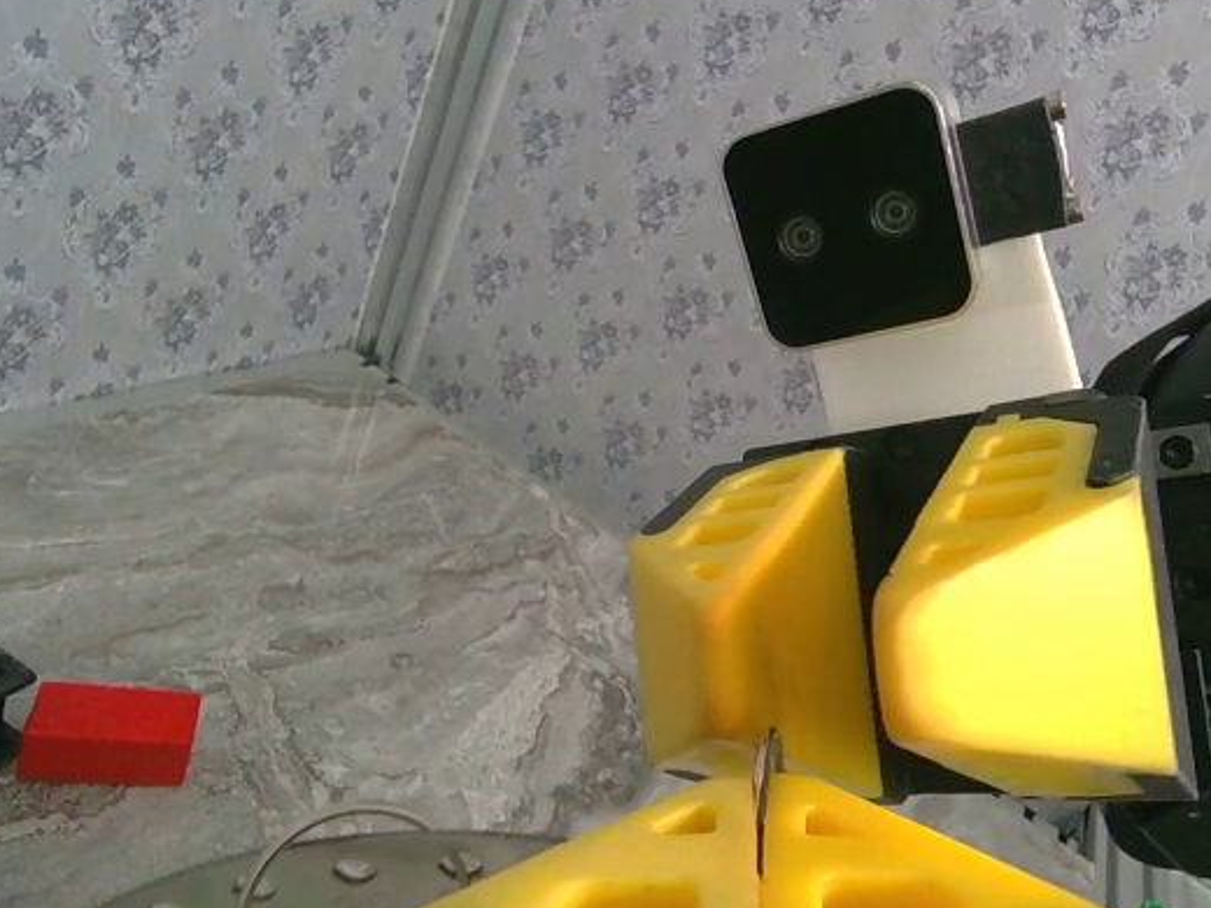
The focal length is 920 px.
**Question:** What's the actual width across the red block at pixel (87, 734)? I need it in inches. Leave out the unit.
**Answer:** 1.6

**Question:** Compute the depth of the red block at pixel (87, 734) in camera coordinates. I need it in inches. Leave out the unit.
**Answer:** 14.6

